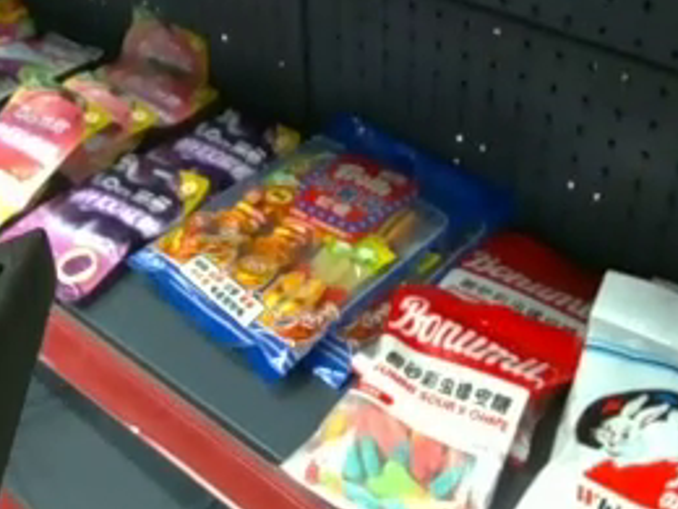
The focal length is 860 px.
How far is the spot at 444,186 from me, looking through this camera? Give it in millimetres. 673
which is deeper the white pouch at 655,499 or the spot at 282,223 spot at 282,223
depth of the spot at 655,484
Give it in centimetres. 46.1
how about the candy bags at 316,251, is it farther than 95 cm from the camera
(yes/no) no
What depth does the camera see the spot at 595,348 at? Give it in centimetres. 51.5
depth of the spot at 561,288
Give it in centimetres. 61.0
